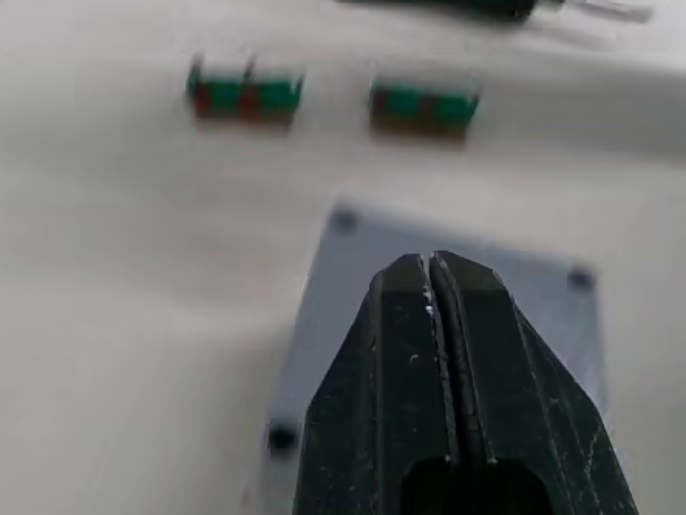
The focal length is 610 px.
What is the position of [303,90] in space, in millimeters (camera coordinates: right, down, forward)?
(-17, -74, 267)

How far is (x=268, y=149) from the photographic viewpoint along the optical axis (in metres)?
0.245

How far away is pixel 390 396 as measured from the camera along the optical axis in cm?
6.3

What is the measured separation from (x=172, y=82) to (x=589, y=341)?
20.2 cm

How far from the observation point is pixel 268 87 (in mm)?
248

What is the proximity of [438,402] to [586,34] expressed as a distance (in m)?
0.320

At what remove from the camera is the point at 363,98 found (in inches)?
10.53

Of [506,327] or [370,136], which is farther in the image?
[370,136]

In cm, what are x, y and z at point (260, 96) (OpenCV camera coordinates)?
(-3.4, -6.6, 25.0)

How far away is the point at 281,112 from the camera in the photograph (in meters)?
0.255

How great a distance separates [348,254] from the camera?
5.95 inches

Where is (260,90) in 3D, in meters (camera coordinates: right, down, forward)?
(-0.034, -0.068, 0.248)

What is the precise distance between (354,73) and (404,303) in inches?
8.65

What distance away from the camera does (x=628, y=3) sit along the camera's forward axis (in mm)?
354

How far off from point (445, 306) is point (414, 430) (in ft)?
0.062

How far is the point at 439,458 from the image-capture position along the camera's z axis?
5.8cm

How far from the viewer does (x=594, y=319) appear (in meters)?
0.144

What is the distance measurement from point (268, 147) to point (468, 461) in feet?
0.662

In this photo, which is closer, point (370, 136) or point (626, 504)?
point (626, 504)
